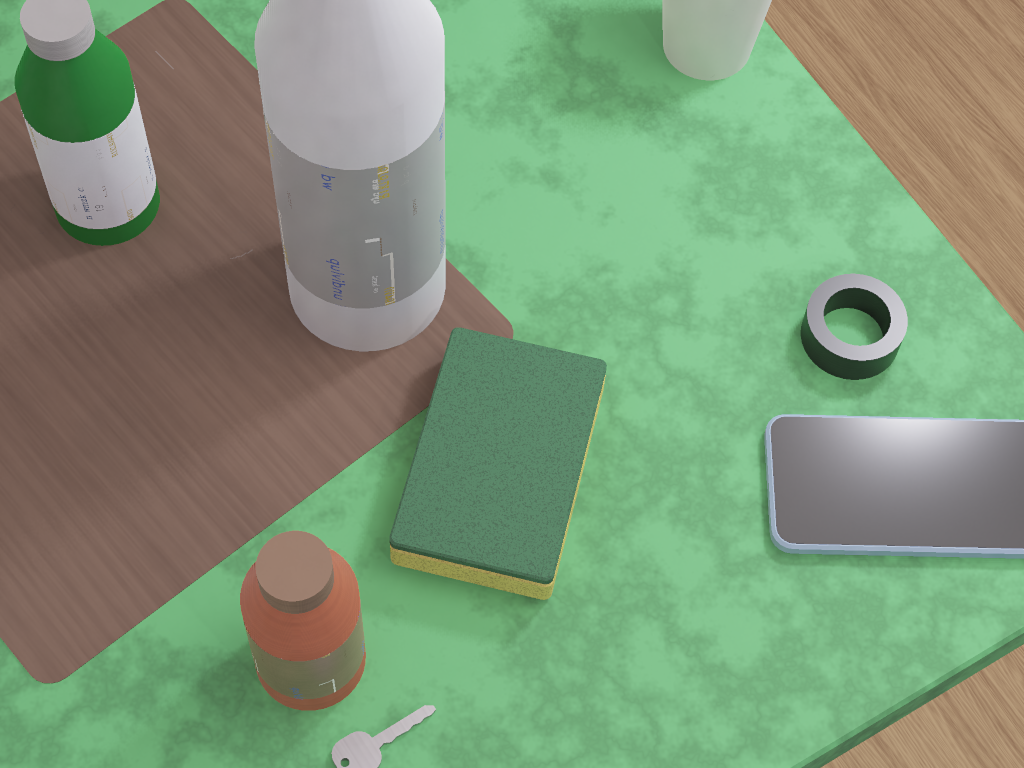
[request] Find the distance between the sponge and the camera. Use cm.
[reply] 86.1 cm
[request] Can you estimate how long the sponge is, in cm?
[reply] 11.6 cm
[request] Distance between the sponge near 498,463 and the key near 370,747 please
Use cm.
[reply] 13.8 cm
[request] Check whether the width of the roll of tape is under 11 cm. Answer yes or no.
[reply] Yes
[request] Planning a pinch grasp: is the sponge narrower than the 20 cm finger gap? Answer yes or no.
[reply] Yes
